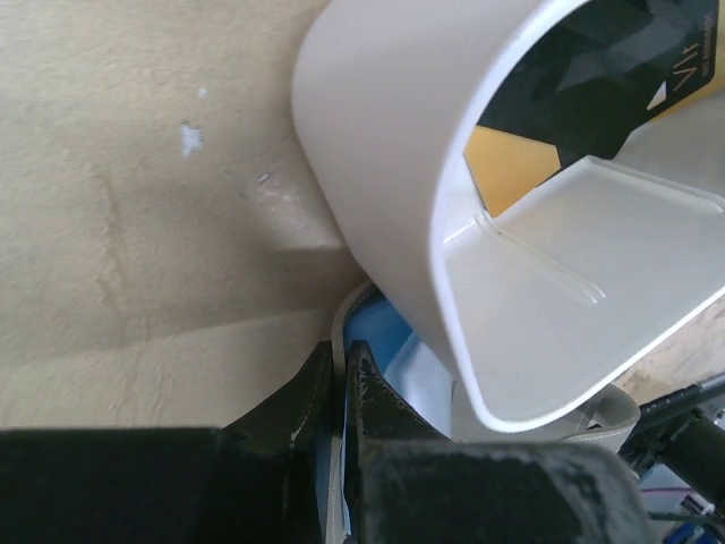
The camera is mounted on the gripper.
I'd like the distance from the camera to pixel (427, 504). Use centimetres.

The distance from the camera to pixel (427, 504) is 3.0 centimetres.

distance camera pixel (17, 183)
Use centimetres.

From where the picture was taken, pixel (17, 183) is about 10.4 centimetres away.

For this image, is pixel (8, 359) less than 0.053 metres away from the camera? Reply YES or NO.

NO

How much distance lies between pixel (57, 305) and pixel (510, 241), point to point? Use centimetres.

distance from pixel (57, 305) to pixel (510, 241) is roughly 15.1 centimetres

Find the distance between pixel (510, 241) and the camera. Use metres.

Looking through the camera, pixel (510, 241) is about 0.169 metres away.

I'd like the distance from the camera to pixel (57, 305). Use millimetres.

The estimated depth of pixel (57, 305) from the camera is 122 millimetres.

